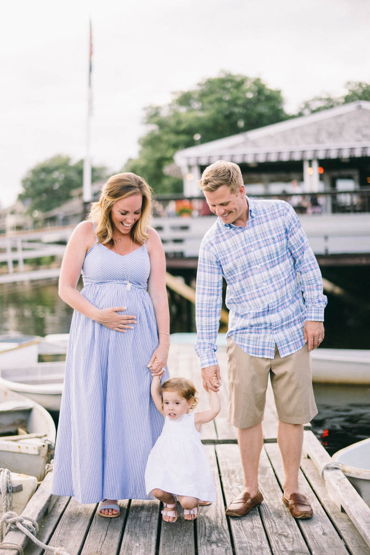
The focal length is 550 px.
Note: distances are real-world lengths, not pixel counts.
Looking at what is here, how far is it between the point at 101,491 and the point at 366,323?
11.7 m

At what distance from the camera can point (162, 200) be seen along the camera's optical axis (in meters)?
12.0

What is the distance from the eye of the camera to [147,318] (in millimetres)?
2818

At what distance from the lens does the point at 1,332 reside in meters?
16.8

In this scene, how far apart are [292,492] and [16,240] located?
14.2 meters

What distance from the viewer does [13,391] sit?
5734 millimetres

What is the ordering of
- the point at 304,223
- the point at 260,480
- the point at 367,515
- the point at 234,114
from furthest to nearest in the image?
the point at 234,114, the point at 304,223, the point at 260,480, the point at 367,515

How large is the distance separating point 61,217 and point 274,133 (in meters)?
46.2

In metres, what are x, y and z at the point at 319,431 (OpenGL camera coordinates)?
(1.56, -1.79, -6.39)

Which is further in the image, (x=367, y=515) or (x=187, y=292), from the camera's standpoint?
(x=187, y=292)

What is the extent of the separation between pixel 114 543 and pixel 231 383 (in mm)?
902

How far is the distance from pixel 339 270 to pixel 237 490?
10.2 meters

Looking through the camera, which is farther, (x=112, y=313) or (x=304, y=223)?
(x=304, y=223)

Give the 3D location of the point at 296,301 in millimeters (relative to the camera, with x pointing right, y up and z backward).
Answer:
(547, -117, -2715)

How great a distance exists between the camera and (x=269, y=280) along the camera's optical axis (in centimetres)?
262

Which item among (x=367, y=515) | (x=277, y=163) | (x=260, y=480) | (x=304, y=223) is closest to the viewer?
(x=367, y=515)

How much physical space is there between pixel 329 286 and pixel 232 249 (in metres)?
15.0

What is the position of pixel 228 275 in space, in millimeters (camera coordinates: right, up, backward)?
(213, 8, -2691)

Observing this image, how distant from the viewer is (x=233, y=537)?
99.4 inches

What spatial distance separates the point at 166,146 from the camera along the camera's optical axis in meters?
37.6

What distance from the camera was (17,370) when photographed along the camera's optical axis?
6.80 m

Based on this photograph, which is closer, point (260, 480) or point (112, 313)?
point (112, 313)

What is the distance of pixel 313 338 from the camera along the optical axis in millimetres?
2633
